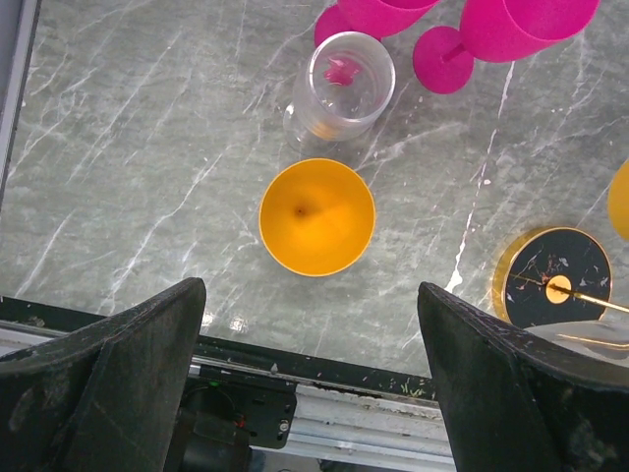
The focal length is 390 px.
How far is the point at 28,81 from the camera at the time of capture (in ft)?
1.25

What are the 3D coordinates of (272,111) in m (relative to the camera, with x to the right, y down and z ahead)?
(-0.044, -0.138, 0.418)

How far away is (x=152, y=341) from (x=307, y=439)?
42.2 centimetres

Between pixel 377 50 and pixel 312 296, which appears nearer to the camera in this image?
pixel 377 50

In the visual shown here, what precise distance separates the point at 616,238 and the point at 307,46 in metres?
0.47

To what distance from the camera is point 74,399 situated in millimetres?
71

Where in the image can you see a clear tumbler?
[343,84]

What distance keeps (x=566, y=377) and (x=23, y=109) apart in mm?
487

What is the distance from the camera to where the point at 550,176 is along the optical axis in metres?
0.48

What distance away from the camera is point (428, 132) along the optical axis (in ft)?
1.47

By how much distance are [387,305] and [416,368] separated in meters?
0.09

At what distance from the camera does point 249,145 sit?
16.47 inches

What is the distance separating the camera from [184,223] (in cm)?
41.8

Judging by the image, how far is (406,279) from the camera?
0.46 metres

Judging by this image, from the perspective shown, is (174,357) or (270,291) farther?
(270,291)

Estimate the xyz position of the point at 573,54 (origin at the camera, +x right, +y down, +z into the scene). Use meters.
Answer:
(0.317, -0.224, 0.464)

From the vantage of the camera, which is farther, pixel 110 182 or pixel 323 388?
pixel 323 388

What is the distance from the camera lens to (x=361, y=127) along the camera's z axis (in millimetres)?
267
